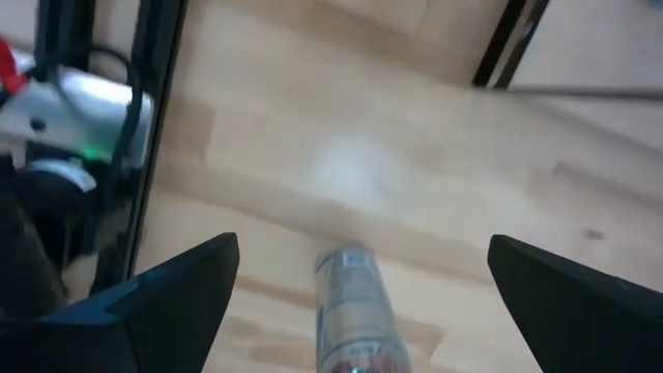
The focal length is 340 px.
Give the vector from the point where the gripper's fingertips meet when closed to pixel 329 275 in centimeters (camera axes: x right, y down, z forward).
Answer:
(-1.4, 4.5, 14.5)

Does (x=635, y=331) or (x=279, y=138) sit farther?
(x=279, y=138)

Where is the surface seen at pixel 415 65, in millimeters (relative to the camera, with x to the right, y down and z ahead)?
(58, -88, 238)

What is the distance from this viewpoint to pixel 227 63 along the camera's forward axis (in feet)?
0.755

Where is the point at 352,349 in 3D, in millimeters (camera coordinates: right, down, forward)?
(10, 86, 180)

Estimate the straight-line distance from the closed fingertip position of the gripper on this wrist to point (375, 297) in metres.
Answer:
0.120

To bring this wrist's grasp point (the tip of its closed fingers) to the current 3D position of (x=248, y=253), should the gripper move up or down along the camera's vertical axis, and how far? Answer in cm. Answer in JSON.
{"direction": "down", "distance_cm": 3.3}

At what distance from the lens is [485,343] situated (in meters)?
0.324

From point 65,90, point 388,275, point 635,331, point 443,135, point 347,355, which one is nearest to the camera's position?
point 635,331

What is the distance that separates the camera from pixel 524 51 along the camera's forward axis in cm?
19.7

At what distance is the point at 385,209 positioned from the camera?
0.272 metres

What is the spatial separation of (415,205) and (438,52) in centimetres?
11.6

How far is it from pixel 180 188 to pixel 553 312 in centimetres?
24.7

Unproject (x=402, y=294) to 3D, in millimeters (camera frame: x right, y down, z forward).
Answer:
(61, 94, 300)

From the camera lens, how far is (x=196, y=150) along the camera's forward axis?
248mm

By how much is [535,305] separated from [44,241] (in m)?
0.224

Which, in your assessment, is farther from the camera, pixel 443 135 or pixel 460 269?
pixel 460 269

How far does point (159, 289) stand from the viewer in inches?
2.65

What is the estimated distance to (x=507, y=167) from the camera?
0.876ft

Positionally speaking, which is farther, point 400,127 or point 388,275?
point 388,275

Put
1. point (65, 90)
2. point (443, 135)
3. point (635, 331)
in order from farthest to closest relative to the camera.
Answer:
1. point (443, 135)
2. point (65, 90)
3. point (635, 331)

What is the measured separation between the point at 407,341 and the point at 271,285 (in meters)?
0.140

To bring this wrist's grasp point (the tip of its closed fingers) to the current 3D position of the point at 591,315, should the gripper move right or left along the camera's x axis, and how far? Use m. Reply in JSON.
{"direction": "right", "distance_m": 0.044}

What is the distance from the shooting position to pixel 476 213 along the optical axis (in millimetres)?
279

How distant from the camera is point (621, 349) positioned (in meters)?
0.064

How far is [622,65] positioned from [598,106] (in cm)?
5.8

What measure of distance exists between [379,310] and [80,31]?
24.9 centimetres
